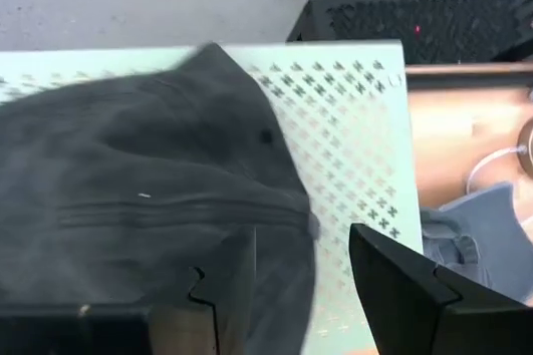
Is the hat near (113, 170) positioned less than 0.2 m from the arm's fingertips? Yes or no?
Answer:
yes
